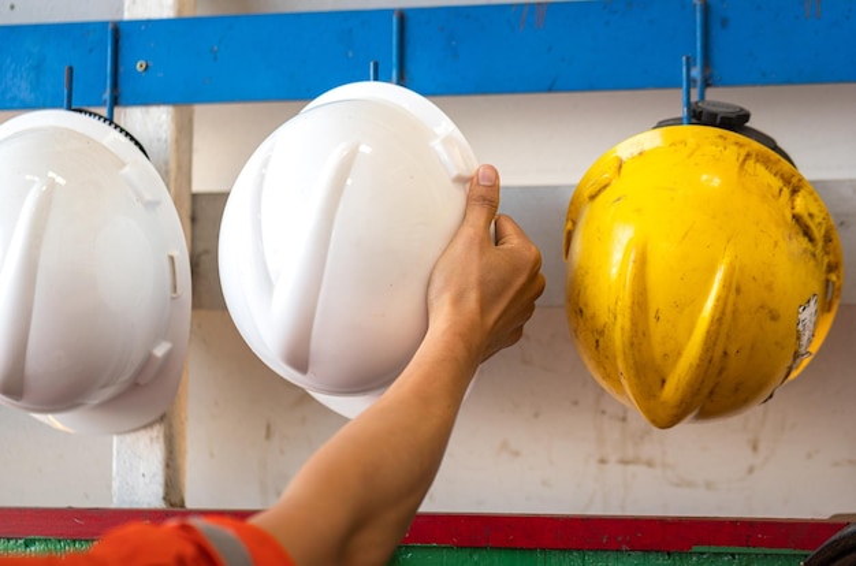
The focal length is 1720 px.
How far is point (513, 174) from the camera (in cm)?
177.7
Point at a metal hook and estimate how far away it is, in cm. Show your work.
Location: (111, 69)
Edge pixels: (111, 120), (114, 22)
Span in pixels = sqrt((114 - 111)^2 + (120 - 22)^2) = 98 px
True span: about 9.5 cm
Depth = focal length * true span / span in pixels = 1720 * 9.5 / 98 = 166.7 cm
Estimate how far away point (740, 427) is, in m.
1.71
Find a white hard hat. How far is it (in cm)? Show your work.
Location: (342, 238)
Edge pixels: (298, 383), (391, 85)
Span in pixels = sqrt((391 - 298)^2 + (383 - 85)^2) = 312 px
True span: about 24.6 cm
Depth = focal length * true span / span in pixels = 1720 * 24.6 / 312 = 135.6 cm
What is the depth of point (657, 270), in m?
1.34
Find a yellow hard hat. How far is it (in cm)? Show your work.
Location: (699, 272)
Edge pixels: (696, 125), (699, 417)
Span in pixels = sqrt((699 - 696)^2 + (417 - 125)^2) = 292 px
True span: about 23.1 cm
Depth = focal length * true span / span in pixels = 1720 * 23.1 / 292 = 136.1 cm
